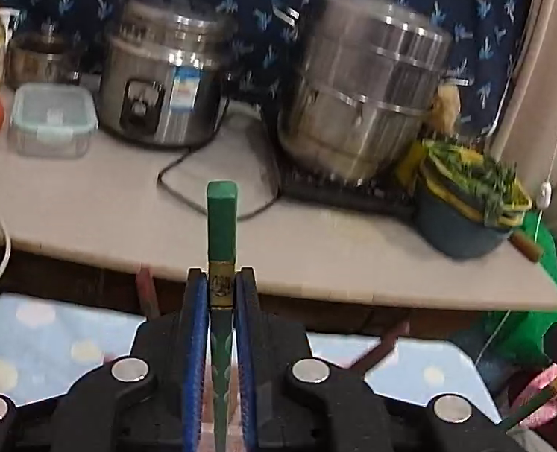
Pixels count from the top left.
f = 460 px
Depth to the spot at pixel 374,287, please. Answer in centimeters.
69.0 centimeters or so.
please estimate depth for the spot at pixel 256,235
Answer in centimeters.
I'd estimate 70.7 centimeters.
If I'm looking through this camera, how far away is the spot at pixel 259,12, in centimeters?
That's 96.9 centimeters.
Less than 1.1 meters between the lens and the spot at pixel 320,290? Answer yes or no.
Yes.
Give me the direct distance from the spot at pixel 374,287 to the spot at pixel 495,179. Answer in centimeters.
Roughly 28.1 centimeters.
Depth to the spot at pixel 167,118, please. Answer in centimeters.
It's roughly 77.6 centimeters from the lens.
